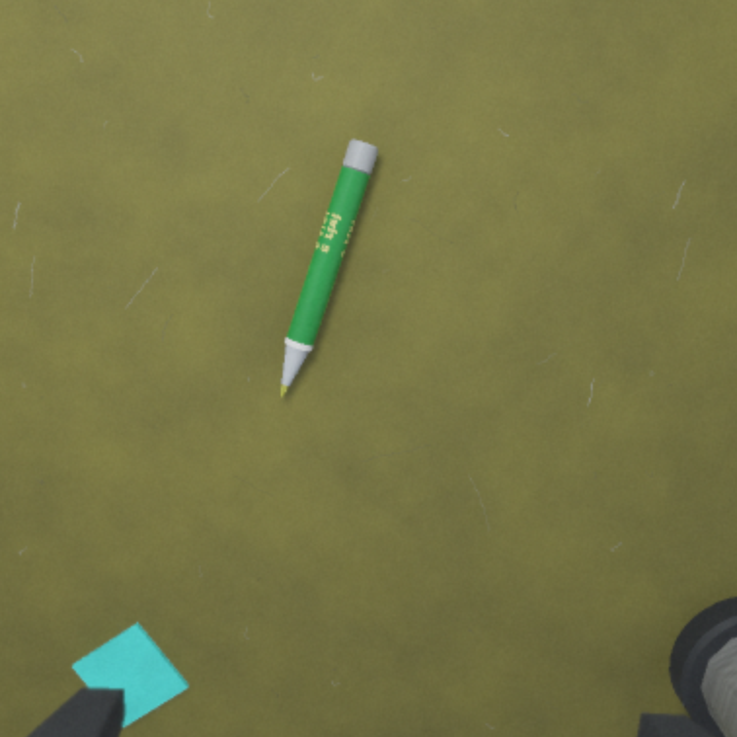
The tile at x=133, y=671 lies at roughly 18 inches from the camera.
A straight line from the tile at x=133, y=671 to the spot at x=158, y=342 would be 8 inches long.
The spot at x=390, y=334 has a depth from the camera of 17 inches.
